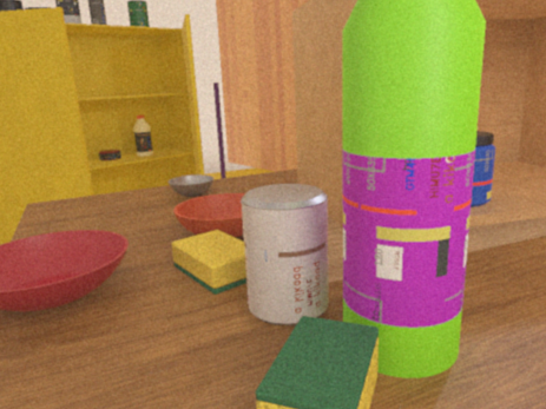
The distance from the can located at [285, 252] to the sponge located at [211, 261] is 11.6 cm.
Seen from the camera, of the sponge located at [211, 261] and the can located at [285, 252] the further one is the sponge.
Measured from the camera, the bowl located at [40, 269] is 49.8 cm away.
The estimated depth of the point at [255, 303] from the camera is 37.9 cm.
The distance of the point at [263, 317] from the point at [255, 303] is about 1.4 cm.
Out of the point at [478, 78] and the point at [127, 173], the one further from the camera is the point at [127, 173].
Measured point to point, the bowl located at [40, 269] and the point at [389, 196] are 41.2 cm apart.
